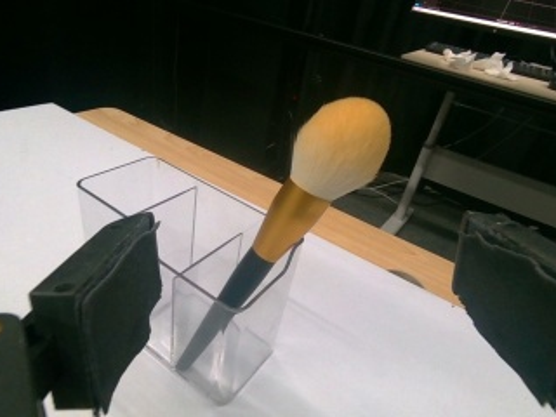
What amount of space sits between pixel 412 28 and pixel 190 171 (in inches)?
65.57

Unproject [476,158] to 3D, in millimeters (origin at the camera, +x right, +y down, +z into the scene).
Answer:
(915, -228, 1744)

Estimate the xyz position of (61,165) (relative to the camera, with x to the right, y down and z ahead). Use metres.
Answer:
(-0.245, -0.048, 0.422)

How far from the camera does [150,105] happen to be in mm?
1500

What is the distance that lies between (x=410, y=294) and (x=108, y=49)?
1.373 m

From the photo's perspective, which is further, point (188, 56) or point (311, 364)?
point (188, 56)

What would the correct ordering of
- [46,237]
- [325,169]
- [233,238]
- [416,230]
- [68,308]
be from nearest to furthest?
[68,308] → [325,169] → [233,238] → [46,237] → [416,230]

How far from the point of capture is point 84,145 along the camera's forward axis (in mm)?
472

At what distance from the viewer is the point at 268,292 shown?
0.202 m

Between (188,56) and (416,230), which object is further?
(416,230)

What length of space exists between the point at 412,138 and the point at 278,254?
2006mm

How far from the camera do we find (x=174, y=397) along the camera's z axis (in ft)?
0.752

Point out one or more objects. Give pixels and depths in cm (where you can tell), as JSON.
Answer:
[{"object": "monitor", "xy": [513, 18]}, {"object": "brush", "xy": [313, 190], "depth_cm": 18.9}]

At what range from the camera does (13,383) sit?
4.8 cm

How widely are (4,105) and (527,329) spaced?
1.390 meters

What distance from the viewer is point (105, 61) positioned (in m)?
1.334

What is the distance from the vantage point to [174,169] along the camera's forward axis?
10.13 inches

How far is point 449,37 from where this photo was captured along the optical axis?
1684 millimetres
